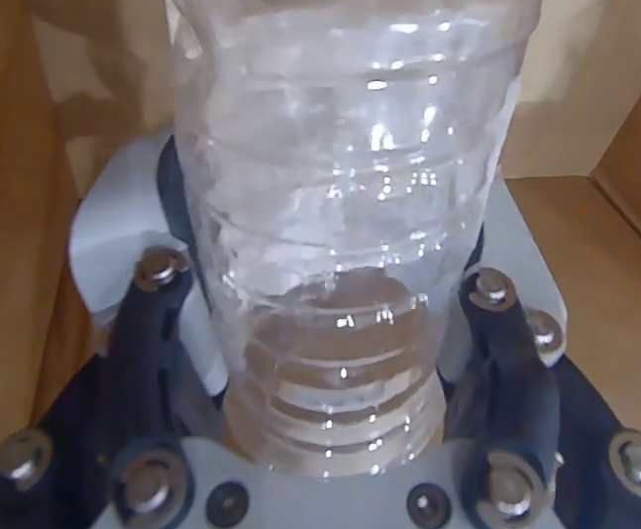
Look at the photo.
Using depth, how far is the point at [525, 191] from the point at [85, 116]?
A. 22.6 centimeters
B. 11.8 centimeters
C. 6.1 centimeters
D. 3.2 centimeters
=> A.
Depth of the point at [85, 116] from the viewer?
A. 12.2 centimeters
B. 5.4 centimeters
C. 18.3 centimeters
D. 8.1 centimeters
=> C.
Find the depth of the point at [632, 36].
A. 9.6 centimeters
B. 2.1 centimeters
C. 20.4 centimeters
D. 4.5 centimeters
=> C.
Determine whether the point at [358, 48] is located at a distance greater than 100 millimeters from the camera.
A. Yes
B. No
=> B.
